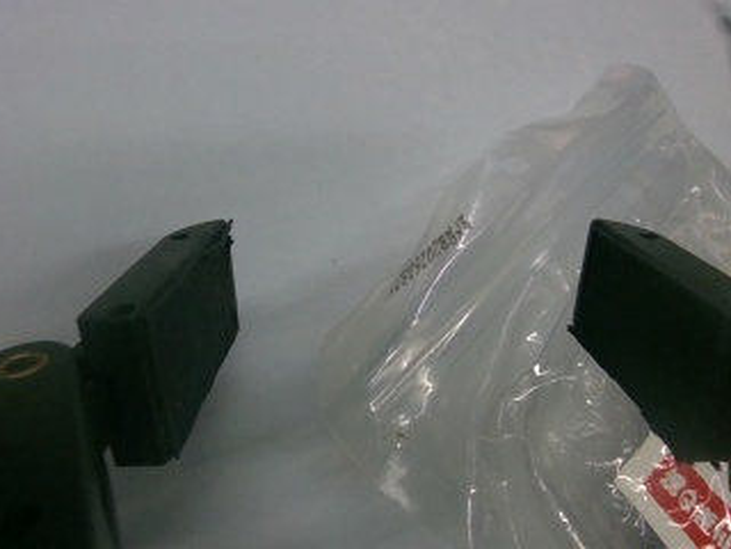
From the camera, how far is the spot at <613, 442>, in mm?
121 millimetres
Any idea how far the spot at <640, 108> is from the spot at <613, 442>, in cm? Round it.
15 centimetres
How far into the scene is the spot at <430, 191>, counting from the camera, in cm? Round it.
14 centimetres
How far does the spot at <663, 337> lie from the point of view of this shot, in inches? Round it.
3 inches
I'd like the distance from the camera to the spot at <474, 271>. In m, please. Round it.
0.13 metres
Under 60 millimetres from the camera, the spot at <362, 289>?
nope
